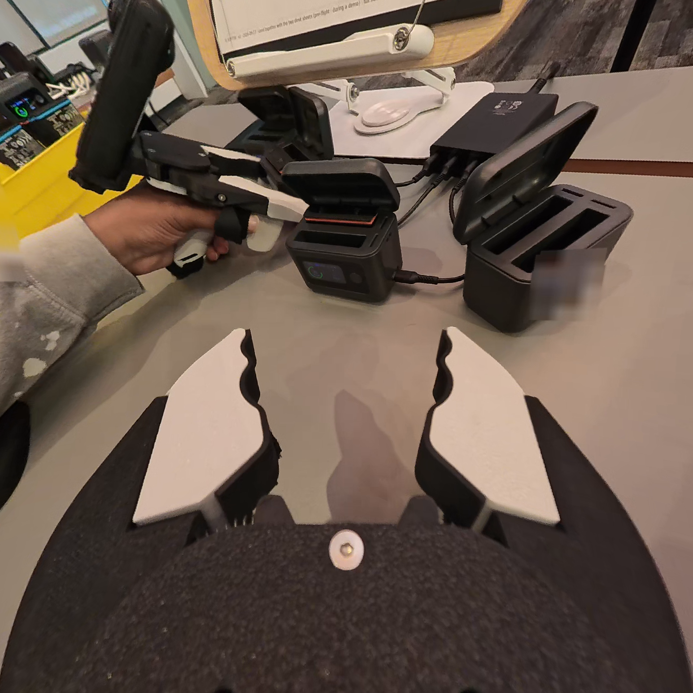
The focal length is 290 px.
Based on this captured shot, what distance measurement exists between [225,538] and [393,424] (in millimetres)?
133

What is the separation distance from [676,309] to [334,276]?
204 mm

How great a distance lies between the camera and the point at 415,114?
0.353 metres

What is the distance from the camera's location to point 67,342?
24.8 cm

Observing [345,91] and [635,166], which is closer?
[635,166]

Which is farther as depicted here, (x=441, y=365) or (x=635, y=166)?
(x=635, y=166)

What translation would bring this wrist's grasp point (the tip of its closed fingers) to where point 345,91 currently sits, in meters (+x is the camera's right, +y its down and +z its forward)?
(-0.002, -0.338, 0.251)

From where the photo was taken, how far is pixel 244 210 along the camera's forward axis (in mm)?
246

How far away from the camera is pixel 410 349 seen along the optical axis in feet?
0.646

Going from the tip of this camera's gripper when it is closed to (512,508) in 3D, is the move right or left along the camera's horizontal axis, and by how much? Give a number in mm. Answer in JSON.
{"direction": "right", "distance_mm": 34}

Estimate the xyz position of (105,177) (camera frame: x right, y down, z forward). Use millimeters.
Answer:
(-180, -126, 217)

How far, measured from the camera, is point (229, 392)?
0.088 meters

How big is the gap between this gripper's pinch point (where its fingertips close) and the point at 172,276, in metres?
0.270

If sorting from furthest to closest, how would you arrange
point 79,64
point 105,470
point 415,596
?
1. point 79,64
2. point 105,470
3. point 415,596

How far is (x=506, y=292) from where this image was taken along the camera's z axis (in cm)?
15.7

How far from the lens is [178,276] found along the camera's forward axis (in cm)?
31.1

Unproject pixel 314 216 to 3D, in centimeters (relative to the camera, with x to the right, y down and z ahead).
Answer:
(-2.3, -9.4, 21.1)

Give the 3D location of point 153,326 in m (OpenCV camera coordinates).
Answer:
(-0.189, -0.020, 0.284)

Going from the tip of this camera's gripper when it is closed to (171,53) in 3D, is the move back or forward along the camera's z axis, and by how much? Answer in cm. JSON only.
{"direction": "forward", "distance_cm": 4.9}

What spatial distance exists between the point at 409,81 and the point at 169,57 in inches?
102.35

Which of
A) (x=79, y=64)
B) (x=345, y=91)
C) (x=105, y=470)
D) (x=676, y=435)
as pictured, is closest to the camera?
(x=105, y=470)

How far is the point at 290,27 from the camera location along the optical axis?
0.841 feet

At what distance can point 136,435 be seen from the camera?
74 mm

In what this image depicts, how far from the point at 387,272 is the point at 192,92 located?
464.8 cm

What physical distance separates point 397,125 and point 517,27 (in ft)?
9.635

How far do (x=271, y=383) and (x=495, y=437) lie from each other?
16.6cm

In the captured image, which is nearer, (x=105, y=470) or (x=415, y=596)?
(x=415, y=596)
